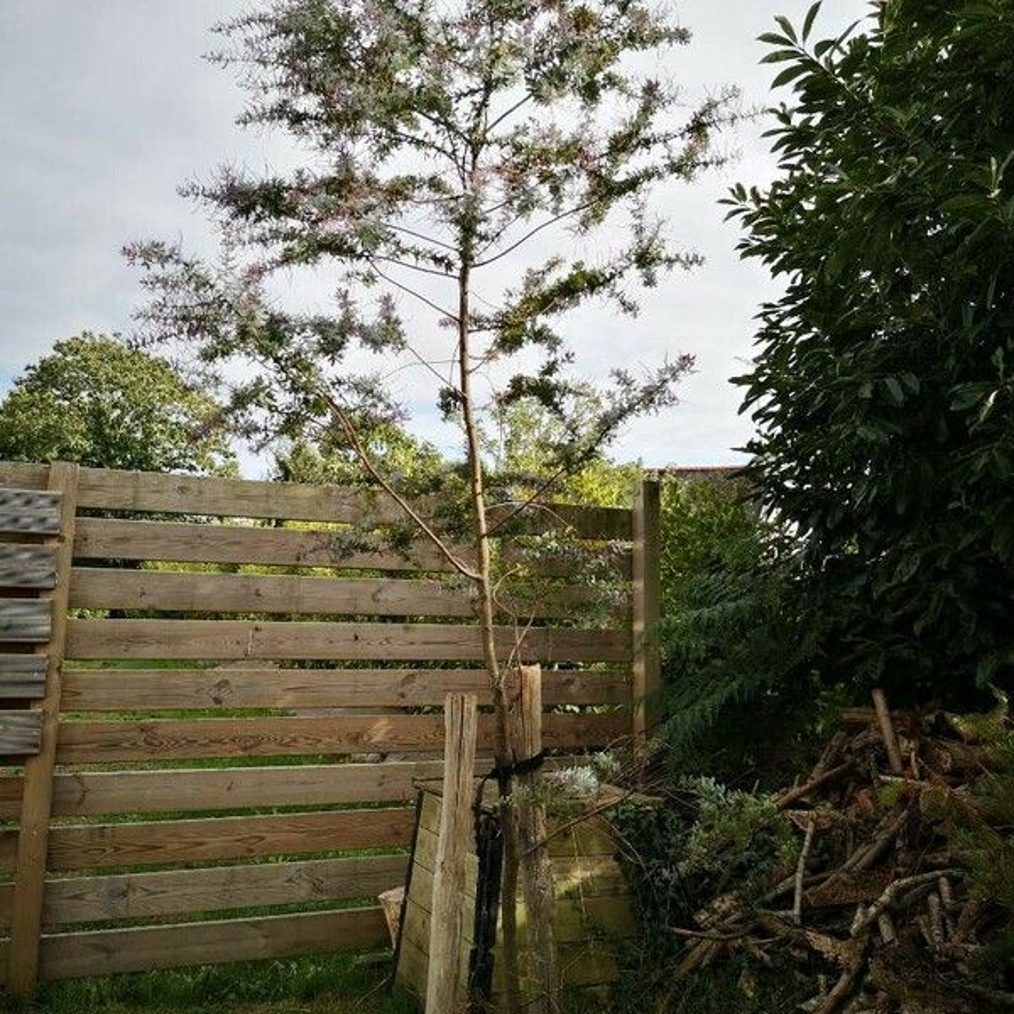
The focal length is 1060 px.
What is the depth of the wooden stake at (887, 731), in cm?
393.8
